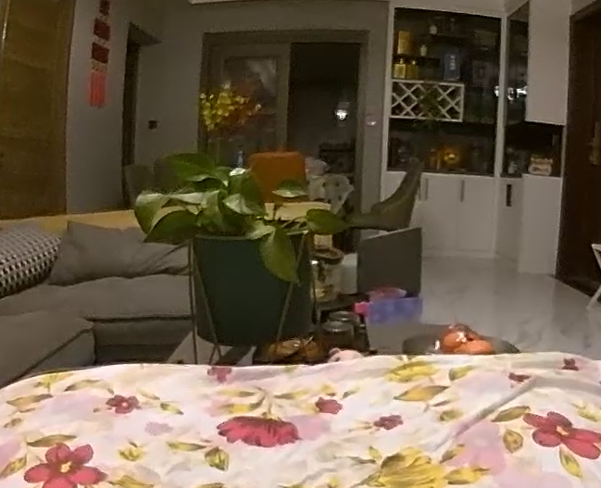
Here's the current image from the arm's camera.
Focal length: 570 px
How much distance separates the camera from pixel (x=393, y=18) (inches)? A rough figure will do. ~194in
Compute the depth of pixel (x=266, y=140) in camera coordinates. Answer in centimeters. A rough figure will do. ~530cm
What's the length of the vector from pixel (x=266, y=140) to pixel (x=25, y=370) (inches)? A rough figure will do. ~166in
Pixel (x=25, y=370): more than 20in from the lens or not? Yes
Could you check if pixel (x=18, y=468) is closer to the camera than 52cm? Yes
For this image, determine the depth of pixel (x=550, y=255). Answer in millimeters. ~4360mm
